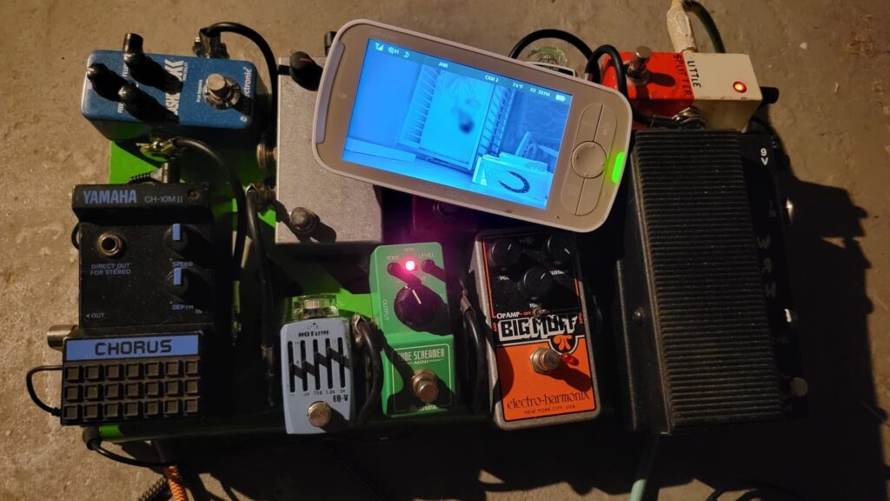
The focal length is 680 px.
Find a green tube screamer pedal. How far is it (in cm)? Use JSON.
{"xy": [414, 328], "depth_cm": 36.1}
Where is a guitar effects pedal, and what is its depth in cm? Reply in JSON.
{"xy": [534, 328], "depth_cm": 37.6}
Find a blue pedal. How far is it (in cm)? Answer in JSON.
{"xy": [169, 96], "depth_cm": 38.2}
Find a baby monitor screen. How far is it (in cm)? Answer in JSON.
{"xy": [456, 125], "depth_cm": 36.4}
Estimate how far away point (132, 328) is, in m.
0.344
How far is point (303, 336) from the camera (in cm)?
34.8
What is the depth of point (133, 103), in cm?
36.2
